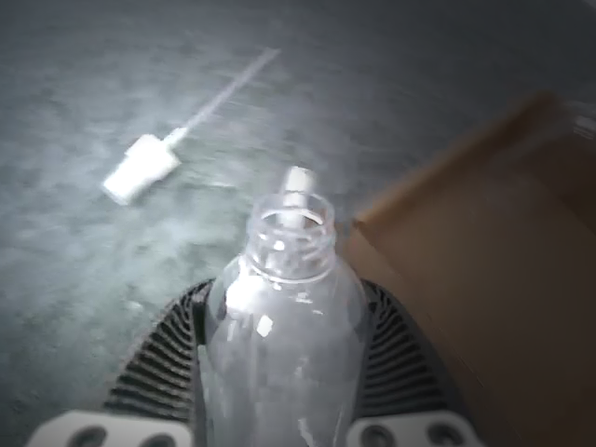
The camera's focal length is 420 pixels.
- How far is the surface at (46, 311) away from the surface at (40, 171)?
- 85 mm
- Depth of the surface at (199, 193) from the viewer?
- 260 mm
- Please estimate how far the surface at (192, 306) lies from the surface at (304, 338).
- 31 mm
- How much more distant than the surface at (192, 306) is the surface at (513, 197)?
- 170 mm
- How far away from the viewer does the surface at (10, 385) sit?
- 218 mm
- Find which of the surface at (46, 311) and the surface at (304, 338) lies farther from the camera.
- the surface at (46, 311)
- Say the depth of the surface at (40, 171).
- 255 mm
